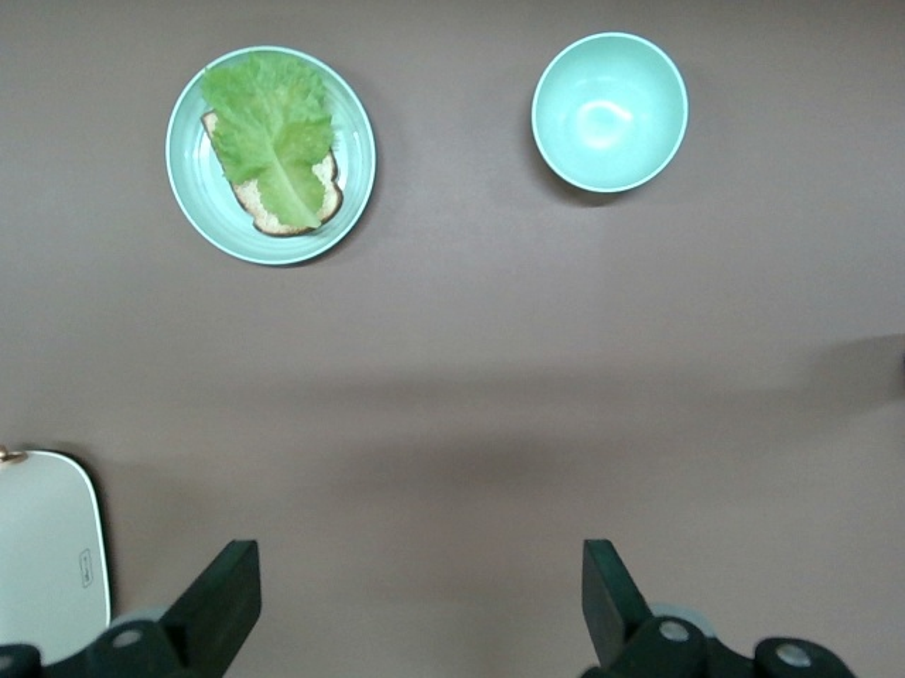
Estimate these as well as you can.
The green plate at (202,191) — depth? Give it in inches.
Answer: 21.0 inches
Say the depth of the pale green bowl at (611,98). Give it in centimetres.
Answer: 51.3 centimetres
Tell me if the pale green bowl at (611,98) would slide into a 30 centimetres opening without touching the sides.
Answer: Yes
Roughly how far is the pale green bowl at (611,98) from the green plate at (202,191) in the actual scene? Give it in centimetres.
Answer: 40.4 centimetres
